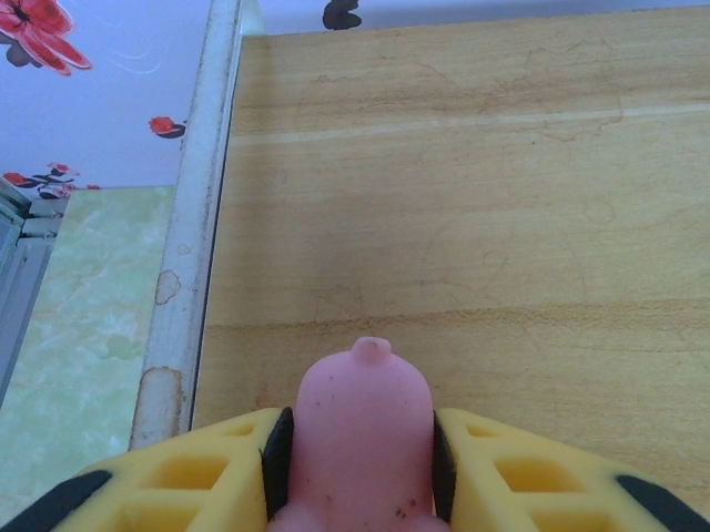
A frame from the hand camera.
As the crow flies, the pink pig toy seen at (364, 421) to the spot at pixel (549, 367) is 2.4 inches.
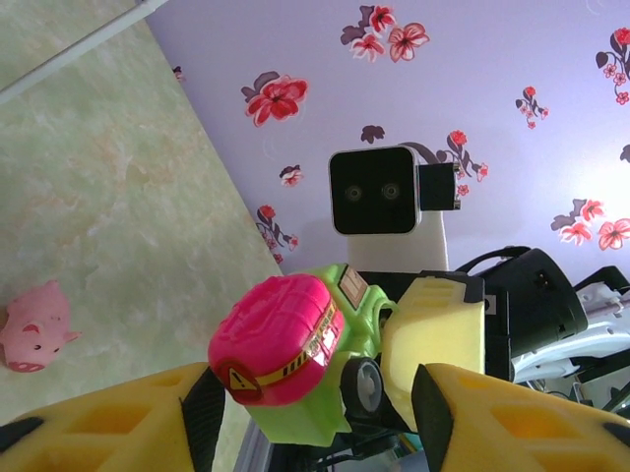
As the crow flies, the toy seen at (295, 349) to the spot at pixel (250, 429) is 15.1 inches.
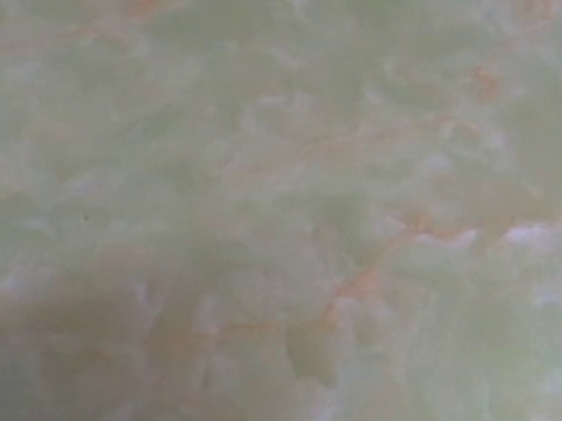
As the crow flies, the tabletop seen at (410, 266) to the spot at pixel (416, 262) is 0.1 inches.
